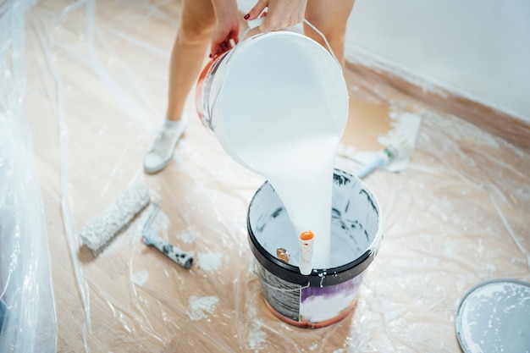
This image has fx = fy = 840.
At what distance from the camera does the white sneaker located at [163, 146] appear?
about 2.4 m
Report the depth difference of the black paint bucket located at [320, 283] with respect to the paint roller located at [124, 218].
about -0.4 m
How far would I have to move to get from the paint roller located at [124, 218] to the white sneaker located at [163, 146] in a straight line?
about 0.3 m
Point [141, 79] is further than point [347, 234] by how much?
about 0.6 m
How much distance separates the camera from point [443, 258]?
about 2.2 m
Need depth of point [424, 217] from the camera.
about 2.3 m
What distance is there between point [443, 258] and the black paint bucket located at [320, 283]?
about 0.5 m
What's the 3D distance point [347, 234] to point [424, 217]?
about 0.3 m
